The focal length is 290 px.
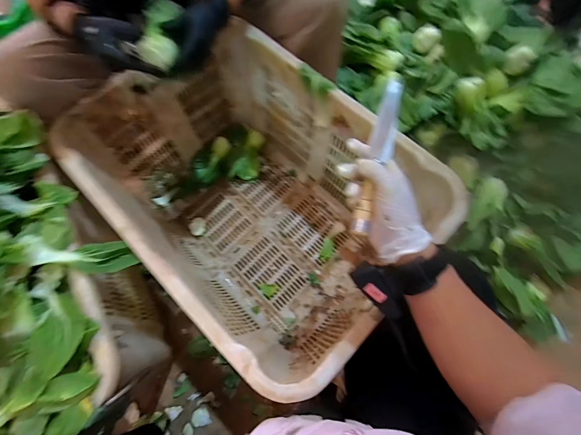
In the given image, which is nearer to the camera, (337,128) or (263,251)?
(337,128)

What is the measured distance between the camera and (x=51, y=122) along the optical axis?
0.55 m

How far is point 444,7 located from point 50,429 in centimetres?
112.5

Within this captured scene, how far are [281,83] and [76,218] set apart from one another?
0.52 m

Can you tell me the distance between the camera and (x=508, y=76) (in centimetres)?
65.6

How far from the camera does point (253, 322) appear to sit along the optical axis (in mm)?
718

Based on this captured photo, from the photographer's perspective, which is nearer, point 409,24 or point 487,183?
point 487,183

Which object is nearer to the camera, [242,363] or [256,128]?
[242,363]

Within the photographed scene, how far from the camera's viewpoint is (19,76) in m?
0.49

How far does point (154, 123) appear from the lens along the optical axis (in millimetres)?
736

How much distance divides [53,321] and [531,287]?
1007mm

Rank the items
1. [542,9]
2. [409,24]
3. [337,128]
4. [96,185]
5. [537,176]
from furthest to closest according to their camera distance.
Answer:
[542,9] → [409,24] → [537,176] → [337,128] → [96,185]

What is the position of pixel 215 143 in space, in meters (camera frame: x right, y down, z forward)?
(-0.226, -0.224, 0.880)

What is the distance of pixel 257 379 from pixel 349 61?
2.594 feet

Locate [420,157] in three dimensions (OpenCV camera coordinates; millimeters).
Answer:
(234, -108, 525)

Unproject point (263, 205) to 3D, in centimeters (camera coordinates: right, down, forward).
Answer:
(-8.1, -3.6, 86.8)

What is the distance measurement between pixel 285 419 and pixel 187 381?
1.377 feet

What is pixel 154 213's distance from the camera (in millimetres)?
780

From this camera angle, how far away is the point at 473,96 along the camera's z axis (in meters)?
0.63

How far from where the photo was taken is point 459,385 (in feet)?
1.08

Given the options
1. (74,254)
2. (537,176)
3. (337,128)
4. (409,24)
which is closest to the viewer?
(74,254)

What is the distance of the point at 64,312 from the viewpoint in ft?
1.38

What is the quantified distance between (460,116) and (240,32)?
0.52 meters
